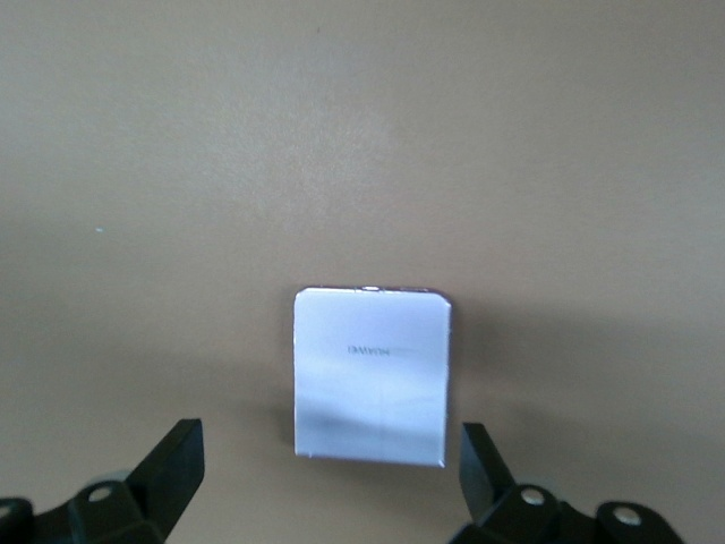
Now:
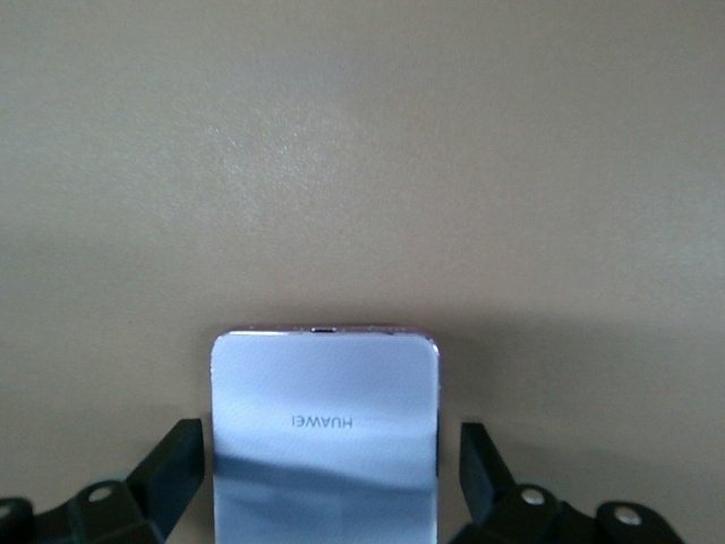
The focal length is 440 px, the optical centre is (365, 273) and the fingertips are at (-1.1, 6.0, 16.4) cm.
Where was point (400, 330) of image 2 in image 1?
[424, 290]
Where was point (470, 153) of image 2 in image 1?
[483, 149]
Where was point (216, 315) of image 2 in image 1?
[295, 277]
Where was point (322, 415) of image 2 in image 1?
[368, 347]
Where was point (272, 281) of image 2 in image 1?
[334, 255]
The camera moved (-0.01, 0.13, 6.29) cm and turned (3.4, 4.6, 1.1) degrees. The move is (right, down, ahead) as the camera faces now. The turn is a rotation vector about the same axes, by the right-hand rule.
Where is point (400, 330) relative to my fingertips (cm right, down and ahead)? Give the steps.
In image 1: (424, 290)
Lens distortion: small
Corrected for the turn = (424, 290) rotated by (-3.4, -4.6, -1.1) degrees = (389, 315)
Disparity in y = 315 - 330 = -15 px
Pixels from centre = 315 - 273 = 42 px
Depth = (focal length * move down - pixels from centre * move ahead) / disparity = (440 * 0.13 - 42 * 6.29) / (-15) = (57.2 - 264.18) / (-15) = -206.98 / (-15) = 13.8 cm
Right of the camera = (x - centre x) * depth / focal length = (400 - 365) * 13.8 / 440 = 1.1 cm
Down from the camera = (y - centre y) * depth / focal length = (330 - 273) * 13.8 / 440 = 1.8 cm
Offset = (right, down, depth) - fingertips = (1.1, 1.8, 13.8) - (-1.1, 6.0, 16.4) = (2.2, -4.2, -2.6) cm
Between the fingers? no
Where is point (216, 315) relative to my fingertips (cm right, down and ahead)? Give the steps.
In image 1: (295, 277)
Lens distortion: small
Corrected for the turn = (295, 277) rotated by (-3.4, -4.6, -1.1) degrees = (258, 305)
Disparity in x = 258 - 216 = 42 px
Pixels from centre = 258 - 365 = -107 px
Depth = (focal length * move right - pixels from centre * move ahead) / disparity = (440 * (-0.01) - (-107) * 6.29) / 42 = (-4.4 - (-673.03)) / 42 = 668.63 / 42 = 15.9 cm
Right of the camera = (x - centre x) * depth / focal length = (216 - 365) * 15.9 / 440 = -5.4 cm
Down from the camera = (y - centre y) * depth / focal length = (315 - 273) * 15.9 / 440 = 1.5 cm
Offset = (right, down, depth) - fingertips = (-5.4, 1.5, 15.9) - (-1.1, 6.0, 16.4) = (-4.3, -4.5, -0.5) cm
Between the fingers? no
